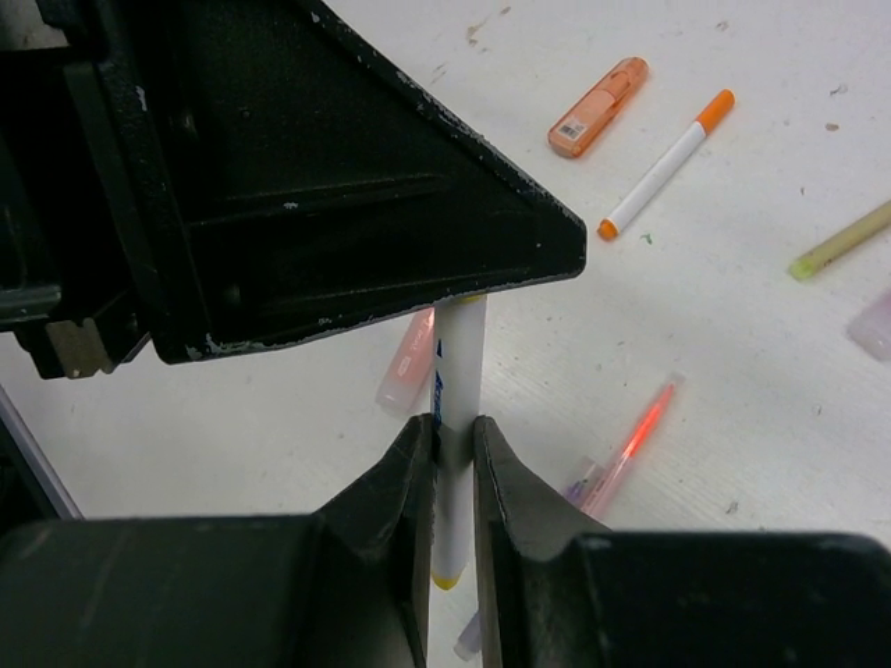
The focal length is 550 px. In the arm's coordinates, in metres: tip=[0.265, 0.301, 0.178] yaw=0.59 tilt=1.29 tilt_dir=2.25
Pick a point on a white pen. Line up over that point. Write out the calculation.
White pen: pixel (460, 365)
Where the gripper would land: (451, 408)
Offset right in the picture ~ 0.008 m
Offset up in the picture ~ 0.005 m
Picture right, in the arm's axes = (cos(yaw), sin(yaw)) = (cos(0.59), sin(0.59)) = (0.831, 0.556)
Picture up, in the arm's axes = (-sin(yaw), cos(yaw)) = (-0.556, 0.831)
Move = offset right * picture right + offset up * picture up = 0.008 * (0.831, 0.556) + 0.005 * (-0.556, 0.831) = (0.004, 0.009) m
Target = tip + move = (0.265, 0.301) + (0.004, 0.009) = (0.269, 0.310) m
Distance to move = sqrt(0.004**2 + 0.009**2) = 0.010 m
Lined up to begin with (within 0.02 m)? 0.010 < 0.02, so yes
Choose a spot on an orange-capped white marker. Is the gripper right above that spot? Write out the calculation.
Orange-capped white marker: pixel (666, 164)
Where the gripper would land: (451, 408)
Offset right in the picture ~ 0.089 m
Offset up in the picture ~ 0.190 m
Picture right, in the arm's axes = (cos(yaw), sin(yaw)) = (cos(0.59), sin(0.59)) = (0.831, 0.556)
Picture up, in the arm's axes = (-sin(yaw), cos(yaw)) = (-0.556, 0.831)
Move = offset right * picture right + offset up * picture up = 0.089 * (0.831, 0.556) + 0.190 * (-0.556, 0.831) = (-0.032, 0.207) m
Target = tip + move = (0.265, 0.301) + (-0.032, 0.207) = (0.233, 0.508) m
Distance to move = sqrt((-0.032)**2 + 0.207**2) = 0.209 m
Lined up (within 0.02 m)? 0.209 >= 0.02, so no
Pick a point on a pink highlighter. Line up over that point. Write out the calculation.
Pink highlighter: pixel (407, 362)
Where the gripper would land: (451, 408)
Offset right in the picture ~ -0.078 m
Offset up in the picture ~ 0.078 m
Picture right, in the arm's axes = (cos(yaw), sin(yaw)) = (cos(0.59), sin(0.59)) = (0.831, 0.556)
Picture up, in the arm's axes = (-sin(yaw), cos(yaw)) = (-0.556, 0.831)
Move = offset right * picture right + offset up * picture up = -0.078 * (0.831, 0.556) + 0.078 * (-0.556, 0.831) = (-0.108, 0.021) m
Target = tip + move = (0.265, 0.301) + (-0.108, 0.021) = (0.157, 0.322) m
Distance to move = sqrt((-0.108)**2 + 0.021**2) = 0.110 m
Lined up to begin with (within 0.02 m)? 0.110 >= 0.02, so no
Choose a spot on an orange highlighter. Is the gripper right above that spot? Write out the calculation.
Orange highlighter: pixel (599, 106)
Where the gripper would land: (451, 408)
Offset right in the picture ~ 0.054 m
Offset up in the picture ~ 0.242 m
Picture right, in the arm's axes = (cos(yaw), sin(yaw)) = (cos(0.59), sin(0.59)) = (0.831, 0.556)
Picture up, in the arm's axes = (-sin(yaw), cos(yaw)) = (-0.556, 0.831)
Move = offset right * picture right + offset up * picture up = 0.054 * (0.831, 0.556) + 0.242 * (-0.556, 0.831) = (-0.090, 0.231) m
Target = tip + move = (0.265, 0.301) + (-0.090, 0.231) = (0.175, 0.532) m
Distance to move = sqrt((-0.090)**2 + 0.231**2) = 0.248 m
Lined up (within 0.02 m)? 0.248 >= 0.02, so no
